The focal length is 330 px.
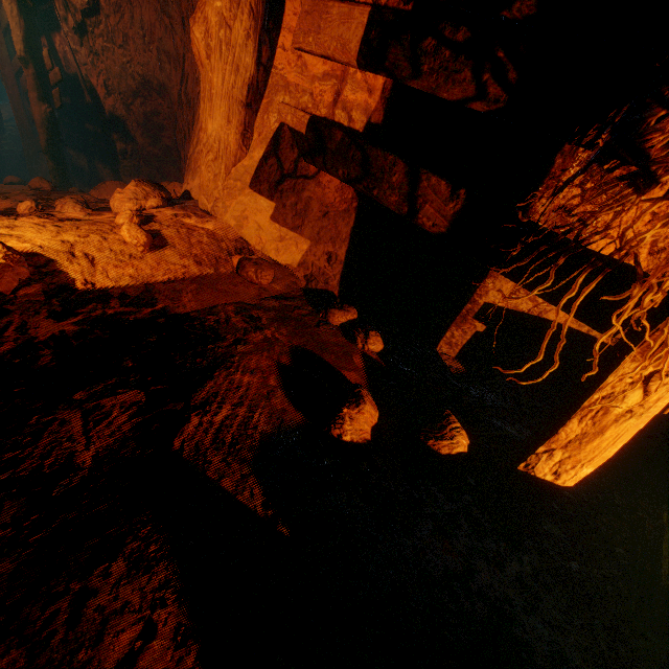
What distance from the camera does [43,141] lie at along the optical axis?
17.9ft

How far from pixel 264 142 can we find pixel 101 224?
3.83 feet

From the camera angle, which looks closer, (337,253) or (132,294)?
(132,294)

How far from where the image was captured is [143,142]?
5.07 metres

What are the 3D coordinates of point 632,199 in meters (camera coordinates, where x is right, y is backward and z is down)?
(0.78, -0.87, -0.35)

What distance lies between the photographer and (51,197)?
3467 millimetres

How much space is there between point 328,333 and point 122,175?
614cm

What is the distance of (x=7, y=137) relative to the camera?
33.7 feet

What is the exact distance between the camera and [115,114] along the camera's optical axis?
17.7 feet

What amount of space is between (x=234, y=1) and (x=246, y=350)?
1899 millimetres

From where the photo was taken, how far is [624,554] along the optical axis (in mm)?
1569

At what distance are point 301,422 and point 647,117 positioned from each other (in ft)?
4.92

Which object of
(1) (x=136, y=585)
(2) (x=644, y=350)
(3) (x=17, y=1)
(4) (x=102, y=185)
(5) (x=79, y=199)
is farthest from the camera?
(3) (x=17, y=1)

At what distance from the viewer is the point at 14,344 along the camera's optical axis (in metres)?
1.43

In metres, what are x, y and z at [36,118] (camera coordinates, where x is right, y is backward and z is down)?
(-4.81, -5.39, -3.48)

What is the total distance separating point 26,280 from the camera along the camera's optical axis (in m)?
1.61

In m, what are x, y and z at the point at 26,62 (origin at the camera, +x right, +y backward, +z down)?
(-4.66, -5.06, -4.12)

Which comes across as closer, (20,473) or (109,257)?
(20,473)

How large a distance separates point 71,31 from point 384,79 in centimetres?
628

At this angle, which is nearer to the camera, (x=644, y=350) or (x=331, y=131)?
(x=644, y=350)

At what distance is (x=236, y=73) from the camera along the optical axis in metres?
2.02

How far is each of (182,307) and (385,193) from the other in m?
1.29

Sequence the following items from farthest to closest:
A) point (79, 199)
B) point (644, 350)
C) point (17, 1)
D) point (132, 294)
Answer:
point (17, 1), point (79, 199), point (132, 294), point (644, 350)
